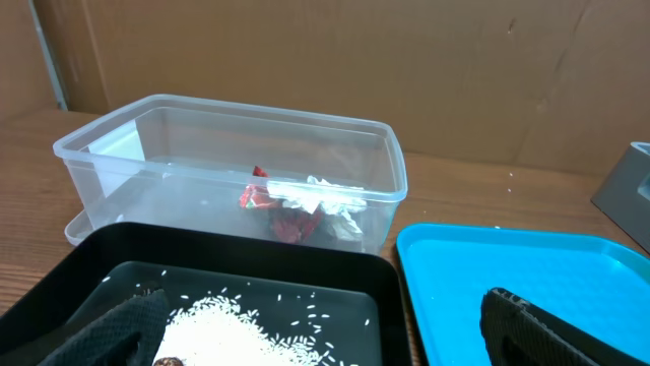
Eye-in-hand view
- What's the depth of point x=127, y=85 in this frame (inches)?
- 23.3 in
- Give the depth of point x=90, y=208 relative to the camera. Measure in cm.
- 31.3 cm
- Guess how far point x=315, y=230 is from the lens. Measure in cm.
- 30.7 cm
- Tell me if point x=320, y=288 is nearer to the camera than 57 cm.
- Yes
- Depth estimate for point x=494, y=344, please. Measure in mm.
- 90 mm
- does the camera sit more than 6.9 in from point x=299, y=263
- Yes
